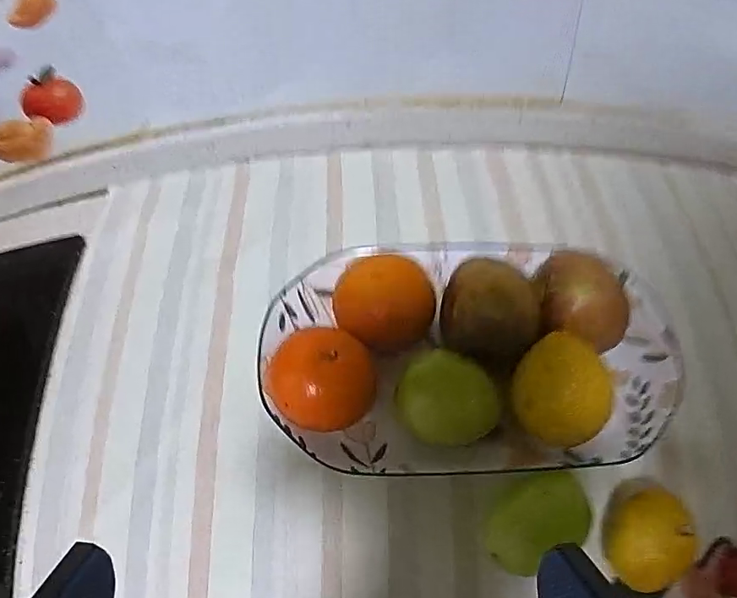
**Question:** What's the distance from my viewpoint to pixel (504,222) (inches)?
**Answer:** 16.1 inches

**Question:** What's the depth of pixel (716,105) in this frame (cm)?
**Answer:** 40.4 centimetres

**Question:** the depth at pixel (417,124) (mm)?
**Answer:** 439 millimetres

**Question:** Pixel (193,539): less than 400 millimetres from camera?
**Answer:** yes

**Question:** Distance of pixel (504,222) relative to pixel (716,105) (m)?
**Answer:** 0.274 metres

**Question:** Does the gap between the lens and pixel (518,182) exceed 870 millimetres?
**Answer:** no

